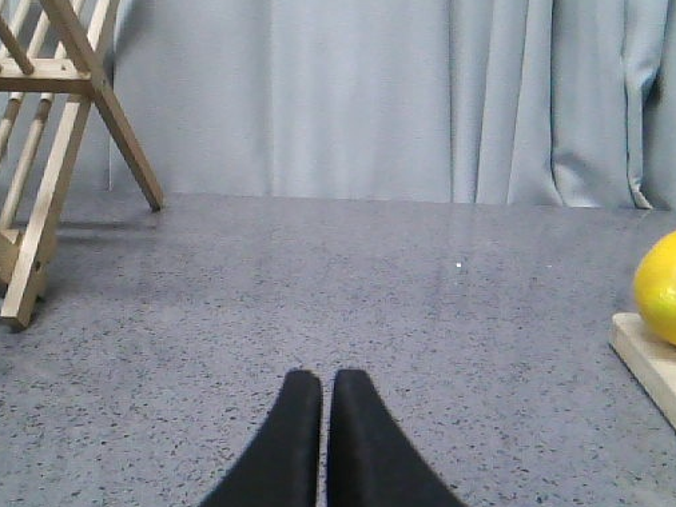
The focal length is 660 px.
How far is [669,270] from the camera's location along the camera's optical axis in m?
0.330

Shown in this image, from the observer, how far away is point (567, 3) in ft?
2.112

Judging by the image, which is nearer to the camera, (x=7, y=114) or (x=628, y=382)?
(x=628, y=382)

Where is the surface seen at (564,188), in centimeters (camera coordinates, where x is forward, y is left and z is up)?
(71.4, -24.4, 7.0)

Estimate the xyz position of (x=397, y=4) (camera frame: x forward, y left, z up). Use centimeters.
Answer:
(64.4, -5.9, 24.6)

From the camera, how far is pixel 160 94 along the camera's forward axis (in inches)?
26.71

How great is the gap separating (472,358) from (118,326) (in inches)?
8.36

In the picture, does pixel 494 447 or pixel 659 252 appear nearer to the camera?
pixel 494 447

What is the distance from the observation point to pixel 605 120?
66.7cm

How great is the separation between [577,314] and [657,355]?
9.3 centimetres

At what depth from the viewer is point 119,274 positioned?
487mm

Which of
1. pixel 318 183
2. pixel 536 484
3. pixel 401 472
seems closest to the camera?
pixel 401 472

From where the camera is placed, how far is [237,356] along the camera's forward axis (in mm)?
371

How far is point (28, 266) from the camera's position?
0.400 m

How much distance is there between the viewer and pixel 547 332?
16.17 inches

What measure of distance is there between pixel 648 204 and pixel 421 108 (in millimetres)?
261

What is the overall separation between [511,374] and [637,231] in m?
0.333

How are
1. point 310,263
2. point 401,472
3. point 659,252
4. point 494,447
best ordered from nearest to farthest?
point 401,472
point 494,447
point 659,252
point 310,263

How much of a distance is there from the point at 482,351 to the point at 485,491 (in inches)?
4.88

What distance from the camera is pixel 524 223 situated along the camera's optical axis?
0.639 meters

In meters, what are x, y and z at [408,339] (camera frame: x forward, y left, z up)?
(0.396, -0.042, -0.051)

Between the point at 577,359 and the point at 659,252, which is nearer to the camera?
the point at 659,252

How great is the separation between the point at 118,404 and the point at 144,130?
1.421 feet
